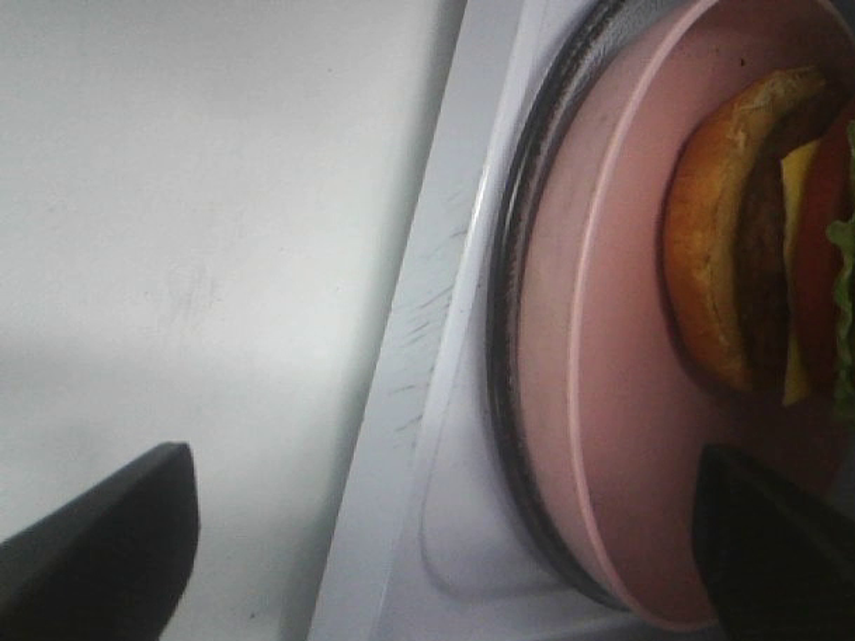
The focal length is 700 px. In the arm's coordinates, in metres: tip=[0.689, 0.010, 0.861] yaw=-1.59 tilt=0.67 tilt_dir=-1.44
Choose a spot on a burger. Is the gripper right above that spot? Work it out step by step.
Burger: at (781, 230)
Where the gripper would land: (210, 336)
Gap right in the image ≈ 0.133 m
Gap up in the image ≈ 0.032 m
Image right, in the arm's axes = (cos(yaw), sin(yaw)) = (cos(-1.59), sin(-1.59)) = (-0.019, -1.000)
Image up, in the arm's axes = (-sin(yaw), cos(yaw)) = (1.000, -0.019)
Move = gap right * image right + gap up * image up = 0.133 * (-0.019, -1.000) + 0.032 * (1.000, -0.019) = (0.029, -0.134) m
Goal = tip + move = (0.689, 0.010) + (0.029, -0.134) = (0.718, -0.124) m
Length of the move = sqrt(0.029^2 + (-0.134)^2) = 0.137 m
Lined up (within 0.02 m)? 0.137 >= 0.02, so no
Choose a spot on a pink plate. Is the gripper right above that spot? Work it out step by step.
Pink plate: at (619, 414)
Where the gripper would land: (210, 336)
Gap right in the image ≈ 0.113 m
Gap up in the image ≈ -0.033 m
Image right, in the arm's axes = (cos(yaw), sin(yaw)) = (cos(-1.59), sin(-1.59)) = (-0.019, -1.000)
Image up, in the arm's axes = (-sin(yaw), cos(yaw)) = (1.000, -0.019)
Move = gap right * image right + gap up * image up = 0.113 * (-0.019, -1.000) + (-0.033) * (1.000, -0.019) = (-0.035, -0.112) m
Goal = tip + move = (0.689, 0.010) + (-0.035, -0.112) = (0.654, -0.102) m
Length of the move = sqrt((-0.035)^2 + (-0.112)^2) = 0.117 m
Lined up (within 0.02 m)? 0.117 >= 0.02, so no
